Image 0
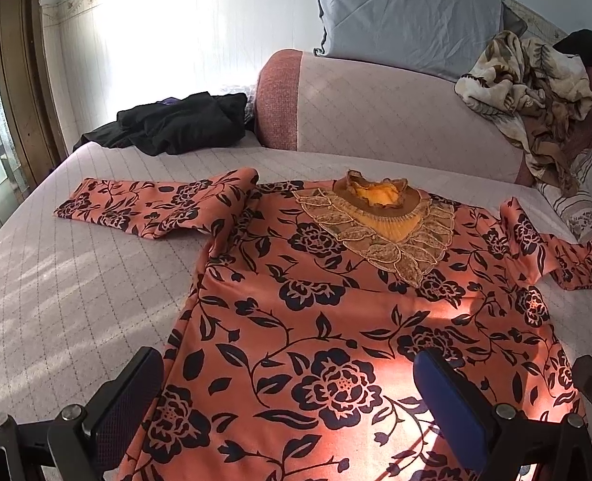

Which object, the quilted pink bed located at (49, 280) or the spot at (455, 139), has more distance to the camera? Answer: the spot at (455, 139)
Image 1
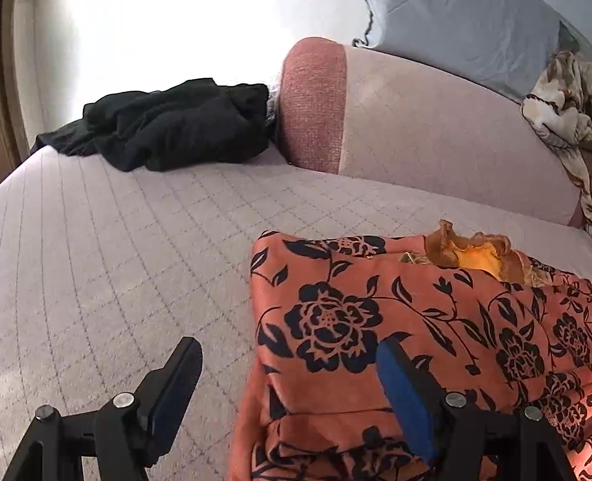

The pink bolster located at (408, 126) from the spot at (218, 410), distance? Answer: 465 millimeters
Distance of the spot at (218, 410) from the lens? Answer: 147 millimeters
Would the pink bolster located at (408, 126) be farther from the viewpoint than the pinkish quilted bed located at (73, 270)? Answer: yes
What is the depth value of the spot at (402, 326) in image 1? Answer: 193 millimeters
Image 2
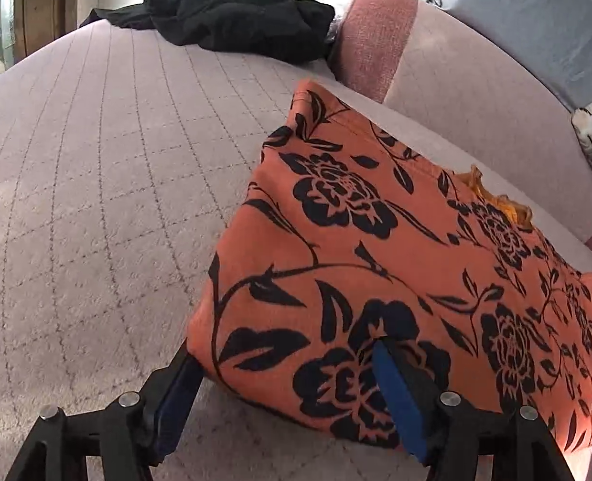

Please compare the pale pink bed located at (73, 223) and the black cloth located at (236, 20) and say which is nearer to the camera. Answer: the pale pink bed
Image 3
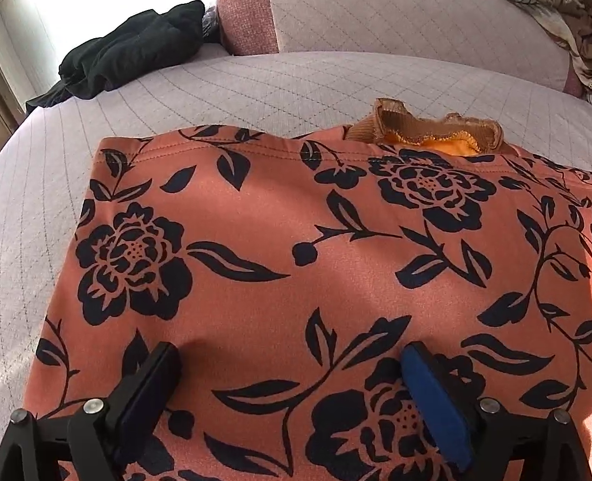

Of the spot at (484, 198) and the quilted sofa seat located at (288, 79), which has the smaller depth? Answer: the spot at (484, 198)
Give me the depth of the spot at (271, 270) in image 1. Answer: 217 millimeters
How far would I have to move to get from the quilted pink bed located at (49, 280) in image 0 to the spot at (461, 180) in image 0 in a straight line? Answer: 804 millimeters
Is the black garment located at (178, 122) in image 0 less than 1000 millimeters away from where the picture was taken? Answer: yes
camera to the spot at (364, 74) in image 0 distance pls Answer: 614 millimeters
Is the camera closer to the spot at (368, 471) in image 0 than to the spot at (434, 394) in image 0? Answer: no
